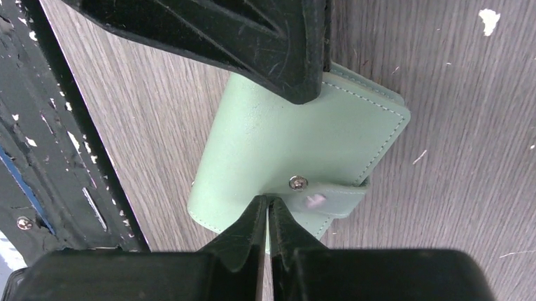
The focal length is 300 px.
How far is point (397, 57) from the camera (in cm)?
12.9
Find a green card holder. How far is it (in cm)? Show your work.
Location: (320, 141)
Opposite edges: (213, 126), (369, 180)
Size in pixels = √((369 − 213)² + (180 − 126)²) = 165 px
True size ≈ 7.7 cm
Distance from the camera = focal length × true size / size in pixels = 300 × 7.7 / 165 = 14.0 cm
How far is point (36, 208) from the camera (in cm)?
20.9
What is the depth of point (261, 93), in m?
0.12
